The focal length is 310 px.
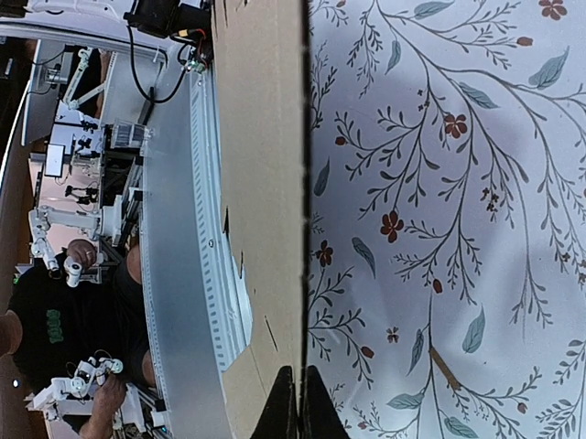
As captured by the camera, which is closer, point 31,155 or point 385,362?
point 385,362

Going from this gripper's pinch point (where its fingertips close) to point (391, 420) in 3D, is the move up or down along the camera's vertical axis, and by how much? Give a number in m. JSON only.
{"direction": "down", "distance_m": 0.084}

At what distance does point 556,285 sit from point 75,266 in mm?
1044

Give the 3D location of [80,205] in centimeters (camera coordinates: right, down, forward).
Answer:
(-268.9, -15.9, 329.1)

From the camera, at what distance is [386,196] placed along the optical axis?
0.638ft

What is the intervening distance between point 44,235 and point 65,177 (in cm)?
303.0

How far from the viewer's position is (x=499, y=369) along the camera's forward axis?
4.98 inches

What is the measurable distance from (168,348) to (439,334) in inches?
21.69

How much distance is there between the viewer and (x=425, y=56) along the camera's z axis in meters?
0.172

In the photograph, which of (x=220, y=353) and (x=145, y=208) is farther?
(x=145, y=208)

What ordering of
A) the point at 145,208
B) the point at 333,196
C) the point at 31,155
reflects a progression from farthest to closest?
the point at 31,155
the point at 145,208
the point at 333,196

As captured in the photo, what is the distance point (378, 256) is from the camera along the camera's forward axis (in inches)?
7.74

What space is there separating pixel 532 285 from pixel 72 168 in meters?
3.884

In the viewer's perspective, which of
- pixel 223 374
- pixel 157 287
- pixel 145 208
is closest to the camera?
pixel 223 374

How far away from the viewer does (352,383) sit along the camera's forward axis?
0.203 metres

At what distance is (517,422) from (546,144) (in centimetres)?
14.5

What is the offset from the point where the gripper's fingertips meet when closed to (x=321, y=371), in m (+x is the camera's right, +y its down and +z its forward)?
(0.021, 0.070, 0.135)

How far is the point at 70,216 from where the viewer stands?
0.866 m

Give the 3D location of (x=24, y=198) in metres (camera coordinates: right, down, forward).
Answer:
(-3.264, -0.230, 2.791)

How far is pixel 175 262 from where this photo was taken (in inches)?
20.19

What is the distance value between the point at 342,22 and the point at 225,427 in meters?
0.492

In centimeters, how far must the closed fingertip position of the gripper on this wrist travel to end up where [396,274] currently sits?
11.3

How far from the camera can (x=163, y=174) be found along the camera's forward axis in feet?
2.015

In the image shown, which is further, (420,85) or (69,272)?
(69,272)

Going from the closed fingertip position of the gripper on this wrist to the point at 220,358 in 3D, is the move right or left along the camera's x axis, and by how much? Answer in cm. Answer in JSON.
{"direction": "left", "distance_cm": 9.7}

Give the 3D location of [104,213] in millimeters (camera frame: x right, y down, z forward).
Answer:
(-666, -16, 961)

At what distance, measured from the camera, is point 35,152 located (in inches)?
110.09
